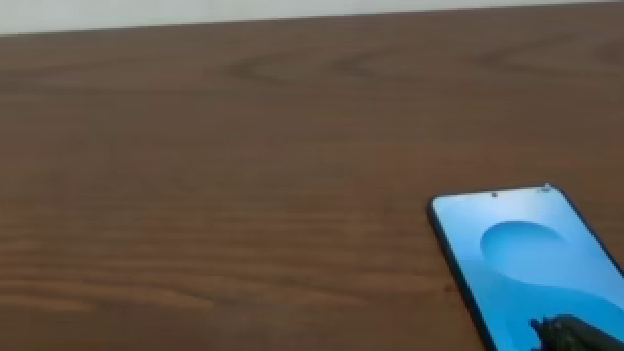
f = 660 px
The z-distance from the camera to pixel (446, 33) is 23 in.
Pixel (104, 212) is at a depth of 15 in.
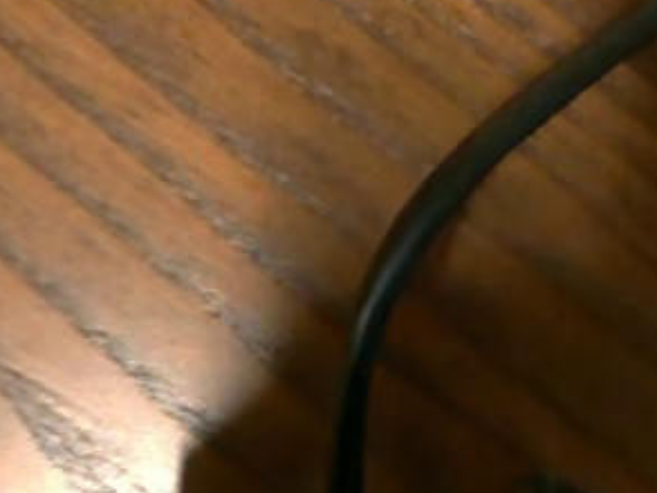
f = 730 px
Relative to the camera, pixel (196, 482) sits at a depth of 4 in.
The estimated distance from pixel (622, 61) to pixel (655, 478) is 2 in.
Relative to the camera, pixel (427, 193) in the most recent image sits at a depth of 4 in.
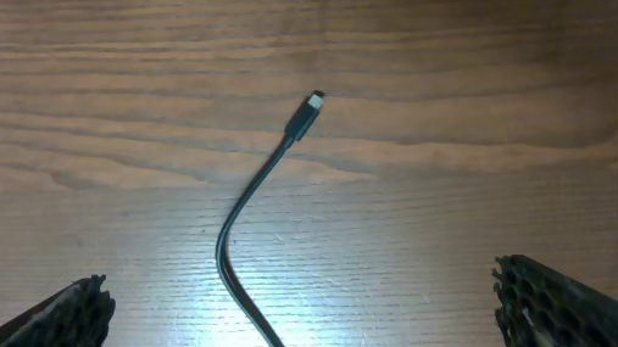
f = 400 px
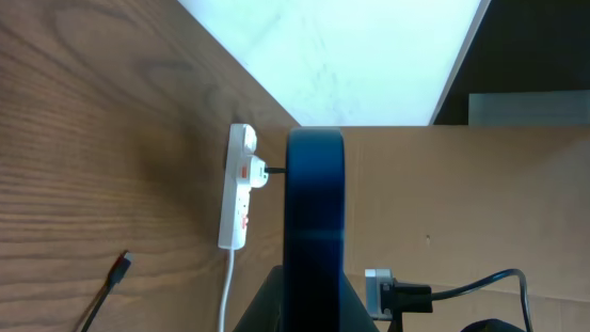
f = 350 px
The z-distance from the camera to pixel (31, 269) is 10 in.
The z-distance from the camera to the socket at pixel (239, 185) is 22 in.
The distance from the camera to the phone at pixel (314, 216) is 3 in.
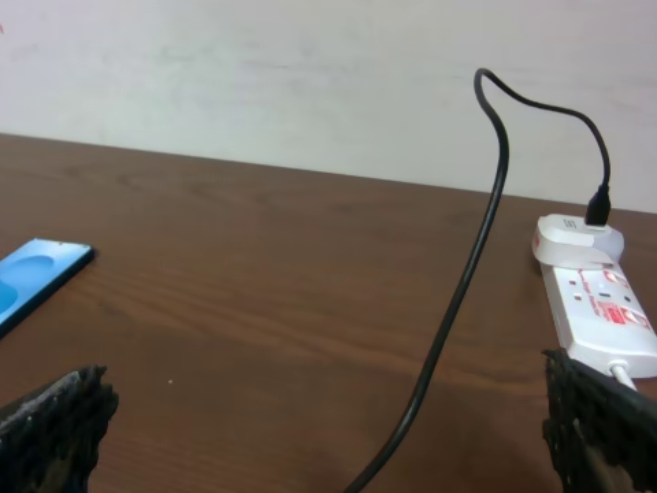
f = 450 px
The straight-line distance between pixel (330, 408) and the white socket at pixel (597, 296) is 9 in.
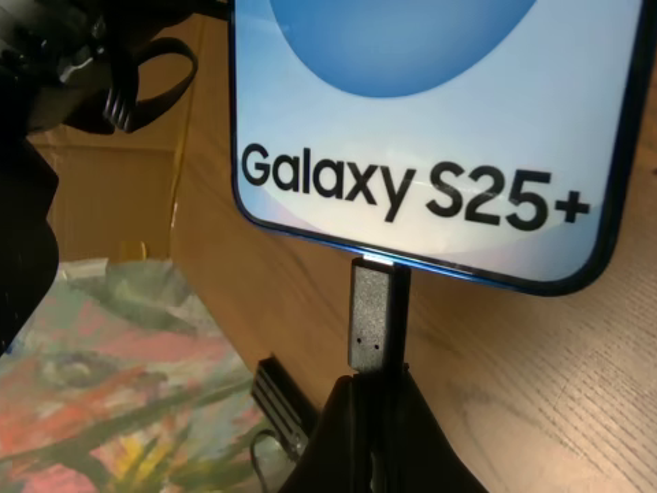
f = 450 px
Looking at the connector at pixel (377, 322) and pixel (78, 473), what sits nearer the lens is the connector at pixel (377, 322).
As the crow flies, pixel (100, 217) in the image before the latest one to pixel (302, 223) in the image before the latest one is 9 in.
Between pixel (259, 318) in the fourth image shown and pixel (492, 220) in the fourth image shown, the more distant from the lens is pixel (492, 220) in the fourth image shown.
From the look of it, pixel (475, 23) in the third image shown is 9 in from the camera.
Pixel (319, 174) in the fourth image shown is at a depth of 3 in.
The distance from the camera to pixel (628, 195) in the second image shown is 4 in.
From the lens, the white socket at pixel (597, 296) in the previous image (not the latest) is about 14 in away.
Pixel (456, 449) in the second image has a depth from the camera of 4 in.
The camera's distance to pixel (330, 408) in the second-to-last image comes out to 12 in.
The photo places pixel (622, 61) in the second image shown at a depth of 4 in.
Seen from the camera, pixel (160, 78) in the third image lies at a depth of 9 in.
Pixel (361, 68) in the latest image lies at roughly 3 in from the camera.
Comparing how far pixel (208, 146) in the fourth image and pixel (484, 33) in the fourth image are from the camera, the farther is pixel (484, 33) in the fourth image.
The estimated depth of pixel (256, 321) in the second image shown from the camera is 4 in.
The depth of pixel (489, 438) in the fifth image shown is 11 in.
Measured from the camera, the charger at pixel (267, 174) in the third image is 10 in away.
